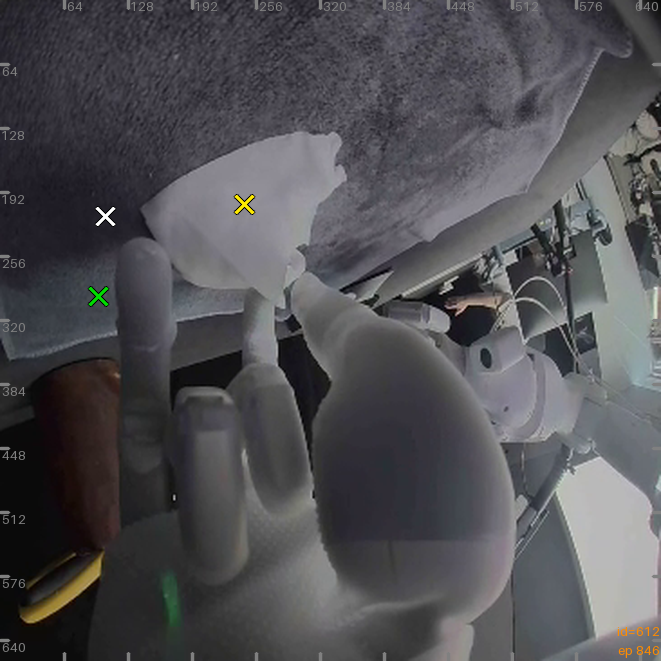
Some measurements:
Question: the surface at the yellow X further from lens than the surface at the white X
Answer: yes

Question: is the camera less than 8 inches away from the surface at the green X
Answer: yes

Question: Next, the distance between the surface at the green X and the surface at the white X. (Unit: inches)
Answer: 2.0

